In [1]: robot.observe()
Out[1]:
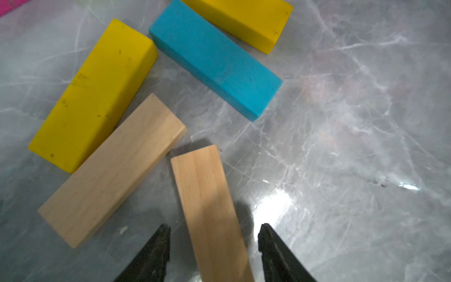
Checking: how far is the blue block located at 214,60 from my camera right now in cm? 10.2
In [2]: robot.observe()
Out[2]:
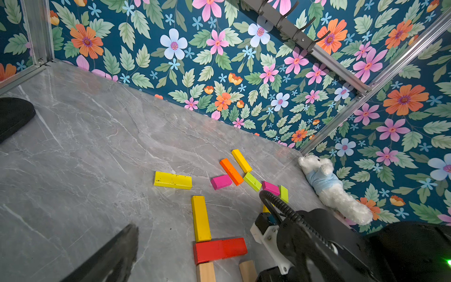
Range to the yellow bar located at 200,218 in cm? 34.1
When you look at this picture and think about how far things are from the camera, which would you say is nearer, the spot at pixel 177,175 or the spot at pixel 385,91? spot at pixel 177,175
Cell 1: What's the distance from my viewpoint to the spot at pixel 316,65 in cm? 12.3
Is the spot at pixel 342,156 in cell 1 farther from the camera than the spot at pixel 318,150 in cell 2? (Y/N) N.
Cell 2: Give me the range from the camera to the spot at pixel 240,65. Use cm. 59.5
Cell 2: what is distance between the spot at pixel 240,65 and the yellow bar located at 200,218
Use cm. 50.9
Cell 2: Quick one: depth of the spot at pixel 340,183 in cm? 60.2
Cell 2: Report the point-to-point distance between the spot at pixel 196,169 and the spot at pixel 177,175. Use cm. 7.3
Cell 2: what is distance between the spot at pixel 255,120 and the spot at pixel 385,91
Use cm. 54.9
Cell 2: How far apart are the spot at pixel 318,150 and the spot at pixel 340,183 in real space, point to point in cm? 28.9
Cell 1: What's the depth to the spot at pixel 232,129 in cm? 11.3
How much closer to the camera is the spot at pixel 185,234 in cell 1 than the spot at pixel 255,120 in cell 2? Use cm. 65.5
